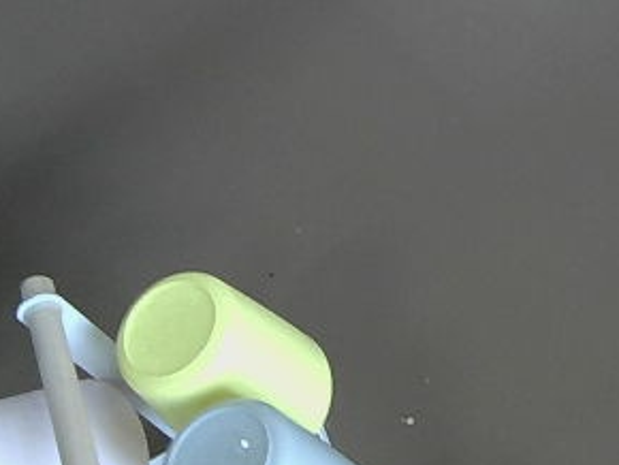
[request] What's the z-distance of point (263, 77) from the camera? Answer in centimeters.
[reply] 71.6cm
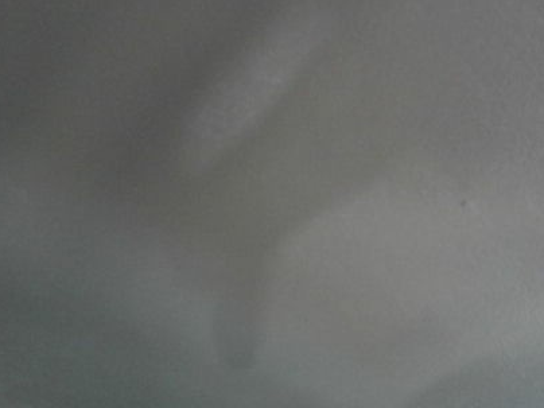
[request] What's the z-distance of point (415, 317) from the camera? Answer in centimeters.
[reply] 14.8cm
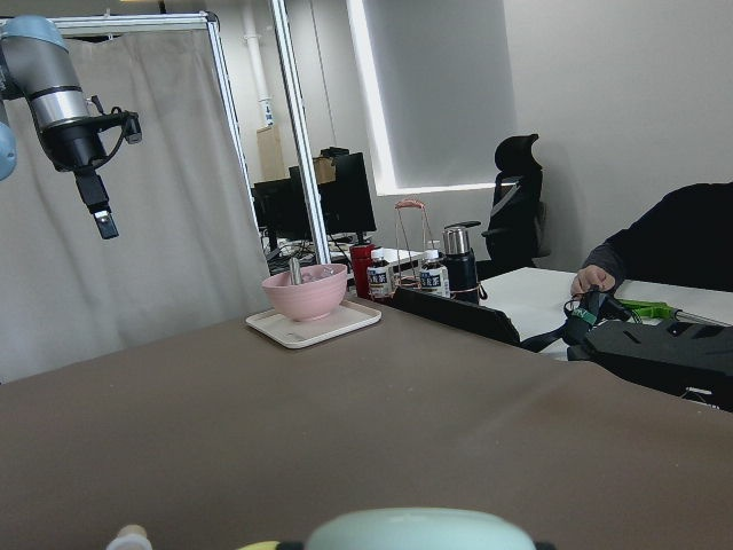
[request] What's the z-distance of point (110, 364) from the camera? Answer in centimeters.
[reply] 112.6cm
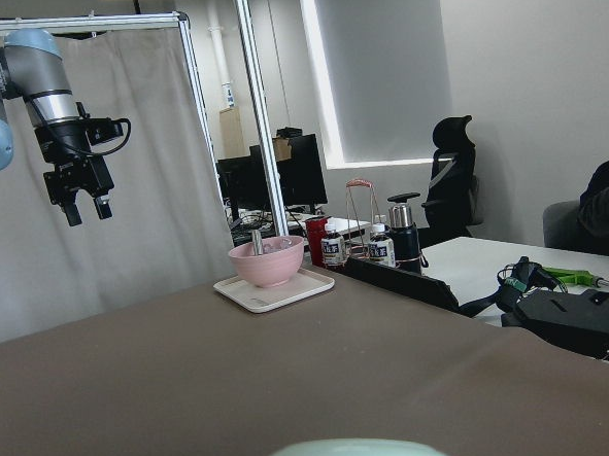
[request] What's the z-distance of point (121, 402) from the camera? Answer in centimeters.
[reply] 74.6cm
